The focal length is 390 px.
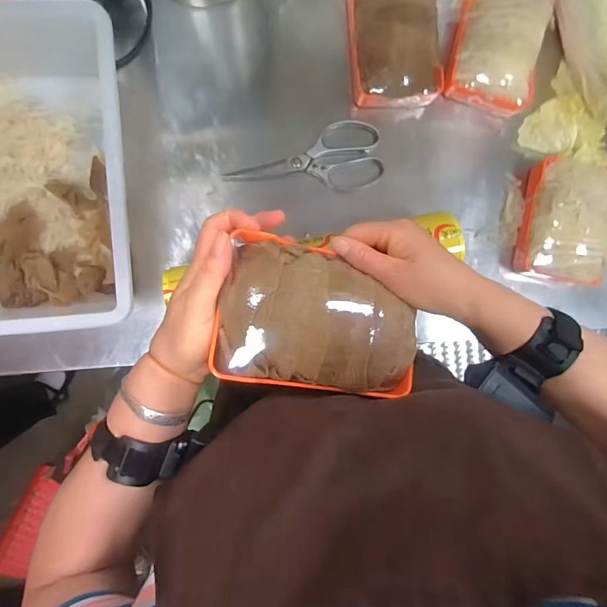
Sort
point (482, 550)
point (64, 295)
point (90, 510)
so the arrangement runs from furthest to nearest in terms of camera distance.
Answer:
1. point (64, 295)
2. point (90, 510)
3. point (482, 550)

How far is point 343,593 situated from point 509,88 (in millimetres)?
607

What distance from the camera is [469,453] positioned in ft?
0.78

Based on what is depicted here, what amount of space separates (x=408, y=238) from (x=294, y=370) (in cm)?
13.7

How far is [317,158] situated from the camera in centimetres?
53.7

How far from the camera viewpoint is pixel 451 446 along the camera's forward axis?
0.796 ft

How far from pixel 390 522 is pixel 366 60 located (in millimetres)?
539

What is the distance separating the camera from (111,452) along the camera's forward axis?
302 mm

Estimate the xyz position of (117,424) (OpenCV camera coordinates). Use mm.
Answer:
(-144, 94, 304)

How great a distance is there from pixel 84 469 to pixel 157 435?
0.204ft

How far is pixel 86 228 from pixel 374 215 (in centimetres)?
39.6

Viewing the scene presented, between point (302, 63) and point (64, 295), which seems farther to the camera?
point (302, 63)

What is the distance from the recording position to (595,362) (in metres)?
0.31

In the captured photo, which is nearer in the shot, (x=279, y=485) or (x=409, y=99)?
(x=279, y=485)

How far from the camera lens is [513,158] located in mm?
584

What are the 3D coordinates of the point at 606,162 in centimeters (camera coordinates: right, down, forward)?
(45.1, -20.9, 58.2)

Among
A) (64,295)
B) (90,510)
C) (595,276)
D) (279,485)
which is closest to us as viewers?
(279,485)

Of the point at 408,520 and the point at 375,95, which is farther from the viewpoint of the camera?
the point at 375,95

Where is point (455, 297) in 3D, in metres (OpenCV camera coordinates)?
(0.120, -0.005, 0.309)

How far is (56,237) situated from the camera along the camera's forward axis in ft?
1.60

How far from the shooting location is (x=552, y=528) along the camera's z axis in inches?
7.73

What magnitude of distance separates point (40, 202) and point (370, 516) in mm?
515

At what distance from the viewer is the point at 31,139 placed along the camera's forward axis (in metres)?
0.49
